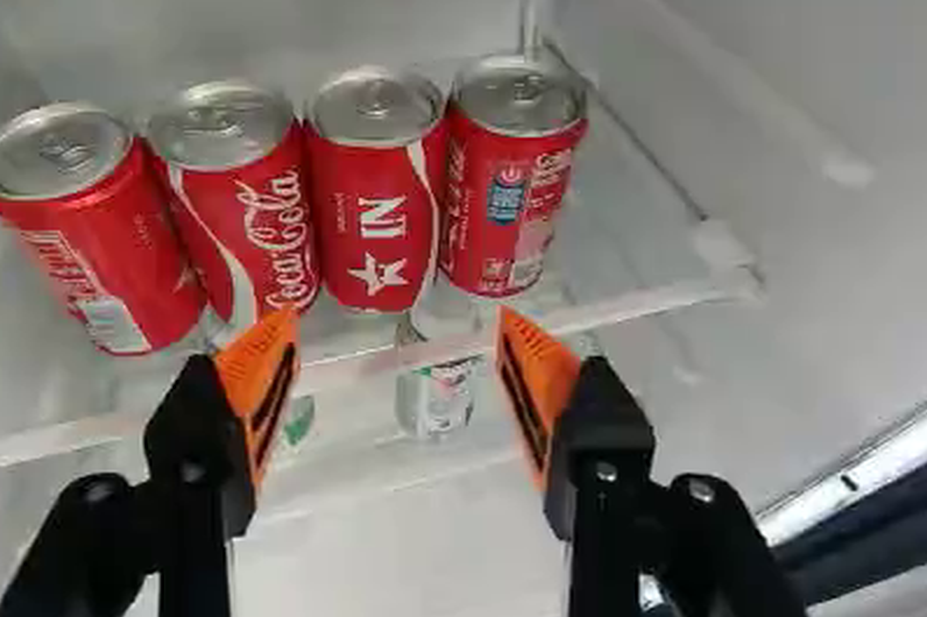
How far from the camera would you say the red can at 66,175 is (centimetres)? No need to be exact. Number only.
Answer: 19
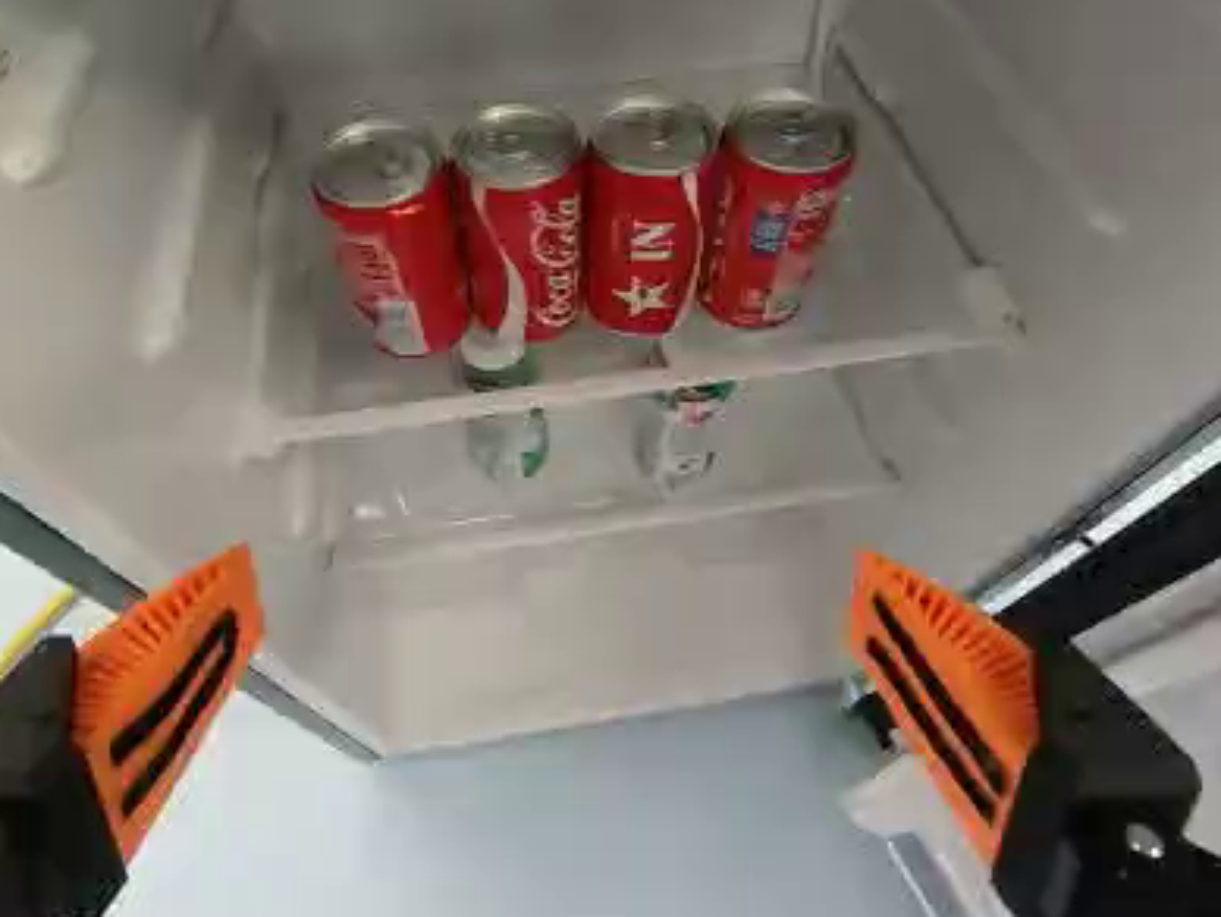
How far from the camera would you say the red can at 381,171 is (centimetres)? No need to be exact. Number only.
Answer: 30
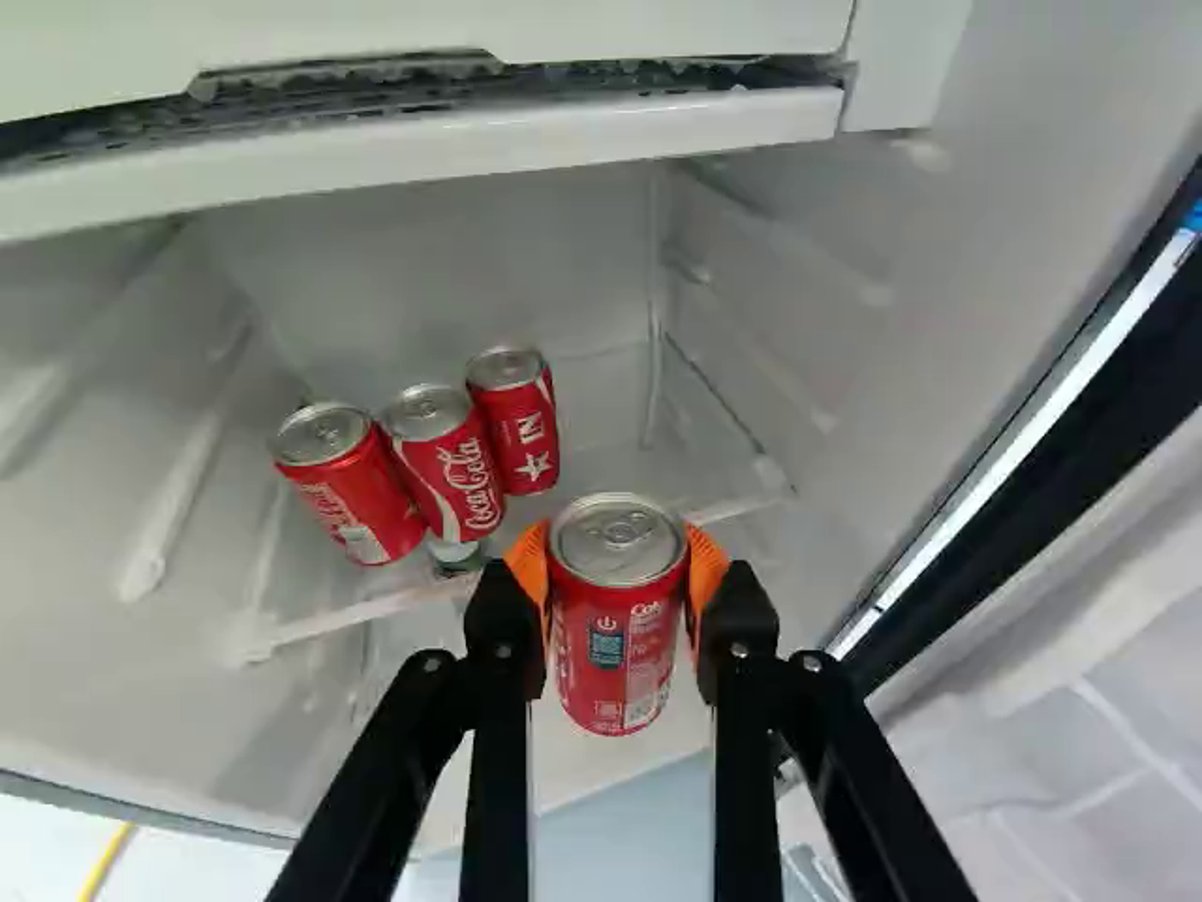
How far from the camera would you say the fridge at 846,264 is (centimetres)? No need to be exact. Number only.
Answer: 25
